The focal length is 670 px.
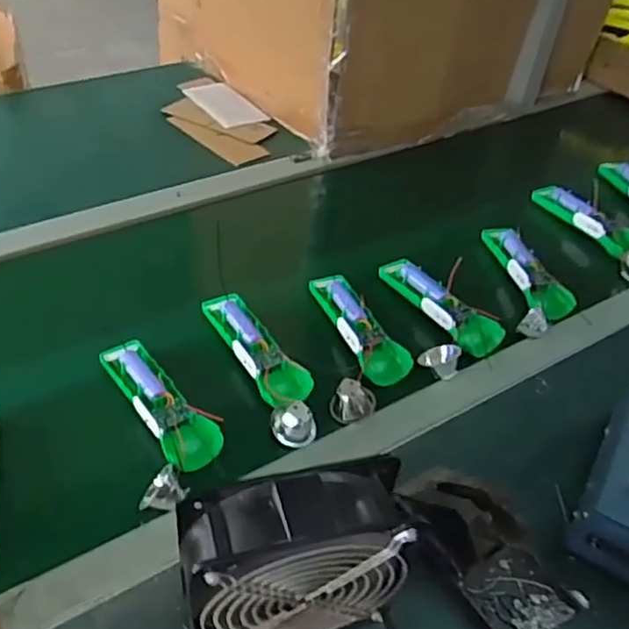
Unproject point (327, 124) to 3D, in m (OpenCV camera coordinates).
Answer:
(0.016, -0.238, 0.857)

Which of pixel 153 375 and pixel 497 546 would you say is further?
pixel 153 375

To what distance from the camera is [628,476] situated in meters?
0.493

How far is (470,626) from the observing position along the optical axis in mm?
477

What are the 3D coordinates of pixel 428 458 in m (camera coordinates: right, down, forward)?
(0.131, 0.167, 0.768)

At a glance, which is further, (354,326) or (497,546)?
(354,326)

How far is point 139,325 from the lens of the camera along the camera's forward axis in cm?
80.2

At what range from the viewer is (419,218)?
92.9cm

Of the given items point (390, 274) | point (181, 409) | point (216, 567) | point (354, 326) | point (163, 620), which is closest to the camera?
point (216, 567)

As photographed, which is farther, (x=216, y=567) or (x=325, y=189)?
(x=325, y=189)

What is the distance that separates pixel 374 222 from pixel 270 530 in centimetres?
62.1

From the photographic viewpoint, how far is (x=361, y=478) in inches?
16.81

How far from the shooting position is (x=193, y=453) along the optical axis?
560mm

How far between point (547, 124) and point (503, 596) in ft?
2.285

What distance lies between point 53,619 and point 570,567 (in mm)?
386

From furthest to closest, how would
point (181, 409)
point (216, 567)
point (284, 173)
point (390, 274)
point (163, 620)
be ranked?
1. point (284, 173)
2. point (390, 274)
3. point (181, 409)
4. point (163, 620)
5. point (216, 567)

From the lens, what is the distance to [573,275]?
80.4 centimetres

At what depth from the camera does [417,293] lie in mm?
707

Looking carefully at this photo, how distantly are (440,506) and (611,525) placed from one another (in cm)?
12.3

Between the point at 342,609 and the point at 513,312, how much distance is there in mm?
410

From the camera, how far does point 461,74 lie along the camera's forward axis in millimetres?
917

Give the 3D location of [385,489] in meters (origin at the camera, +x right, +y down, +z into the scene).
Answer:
(0.045, 0.113, 0.423)

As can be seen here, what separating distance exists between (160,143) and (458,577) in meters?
0.704
